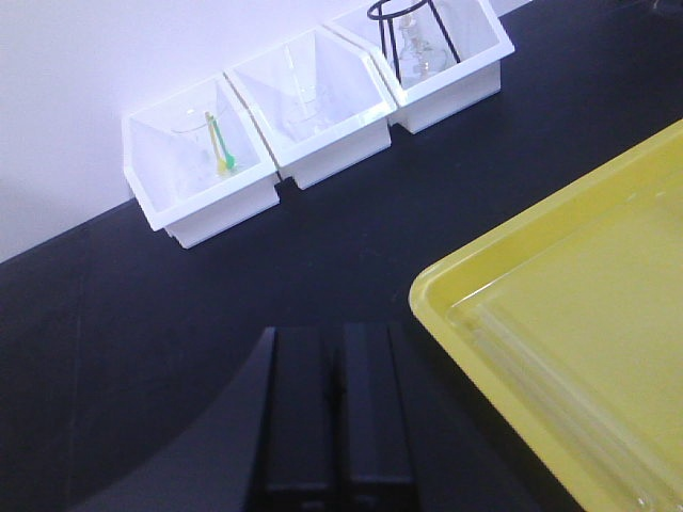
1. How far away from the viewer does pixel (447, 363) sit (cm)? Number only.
39.5
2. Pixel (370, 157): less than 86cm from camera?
Yes.
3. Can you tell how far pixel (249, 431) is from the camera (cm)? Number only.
7.9
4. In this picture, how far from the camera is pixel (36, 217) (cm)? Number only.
76.7
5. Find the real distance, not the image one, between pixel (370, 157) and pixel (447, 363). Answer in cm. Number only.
32.9
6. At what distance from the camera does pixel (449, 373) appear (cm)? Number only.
38.8
